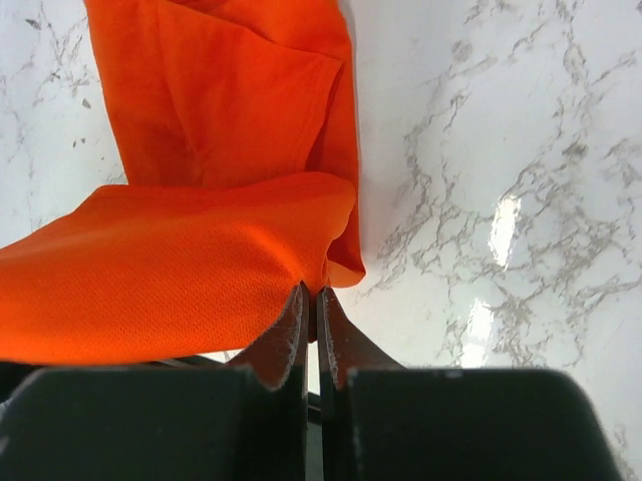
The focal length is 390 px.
Q: camera to the orange t-shirt located at x=221, y=110 distance pls
1. 19.3 centimetres
2. 30.0 centimetres
3. 46.6 centimetres
A: 2.
Q: Between pixel x=633, y=144 and the orange t-shirt located at x=221, y=110, what's the distance?
1. 93.5 centimetres
2. 27.6 centimetres
3. 50.8 centimetres
4. 15.0 centimetres
A: 2.
Q: Is pixel x=480, y=272 more in the foreground than pixel x=276, y=339?
1. No
2. Yes
A: 1.
